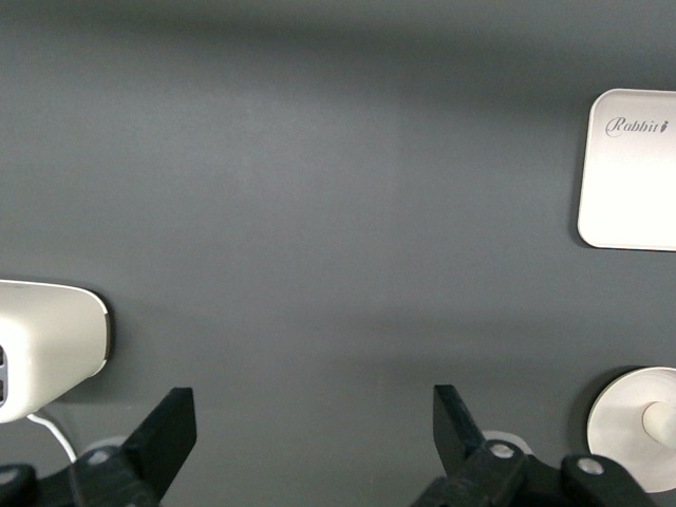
Is the tray located at (634,169) more distant from the camera than 32cm? Answer yes or no. -> yes
Depth reading at the plate located at (623,417)? -> 61.9cm.
Q: distance between the plate located at (623,417) and the tray located at (634,169)? -> It's about 37.3cm.
The spot at (500,76) — depth? -> Roughly 56.8cm from the viewpoint.
Estimate the distance from the camera to the spot at (512,171). -> Roughly 58.3cm.
